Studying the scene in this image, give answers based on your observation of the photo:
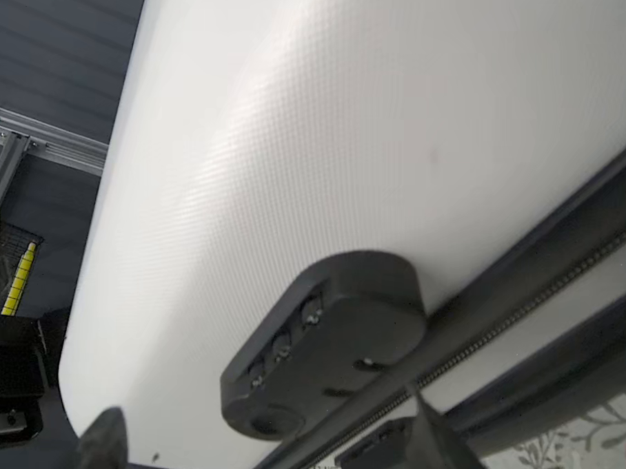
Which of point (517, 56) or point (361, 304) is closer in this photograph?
point (517, 56)

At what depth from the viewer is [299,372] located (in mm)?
123

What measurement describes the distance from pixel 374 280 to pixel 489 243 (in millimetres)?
29

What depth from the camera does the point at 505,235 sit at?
0.111 metres

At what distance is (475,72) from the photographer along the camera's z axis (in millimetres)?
78

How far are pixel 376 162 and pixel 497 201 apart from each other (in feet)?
0.097

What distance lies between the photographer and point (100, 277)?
135 mm

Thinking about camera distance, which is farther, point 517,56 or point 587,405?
point 587,405

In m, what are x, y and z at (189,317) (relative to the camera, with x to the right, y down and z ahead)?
(-0.032, 0.019, 0.118)

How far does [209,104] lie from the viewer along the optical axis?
0.287 ft

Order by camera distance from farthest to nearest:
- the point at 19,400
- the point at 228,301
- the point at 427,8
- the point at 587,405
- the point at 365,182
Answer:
the point at 19,400 → the point at 587,405 → the point at 228,301 → the point at 365,182 → the point at 427,8

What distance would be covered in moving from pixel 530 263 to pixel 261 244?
61 mm

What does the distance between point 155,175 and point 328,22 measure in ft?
0.182

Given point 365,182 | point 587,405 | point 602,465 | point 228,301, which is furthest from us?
point 602,465

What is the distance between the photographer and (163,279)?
0.112m

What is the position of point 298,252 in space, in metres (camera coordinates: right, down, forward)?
(-0.004, 0.003, 0.106)

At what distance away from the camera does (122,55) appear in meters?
0.673

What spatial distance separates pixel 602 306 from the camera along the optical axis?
134 millimetres

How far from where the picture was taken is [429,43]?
0.241 feet

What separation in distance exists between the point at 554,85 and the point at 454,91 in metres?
0.017

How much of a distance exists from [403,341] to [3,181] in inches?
33.44

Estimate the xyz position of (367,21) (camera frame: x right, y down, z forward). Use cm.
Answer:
(0.8, -3.1, 7.0)
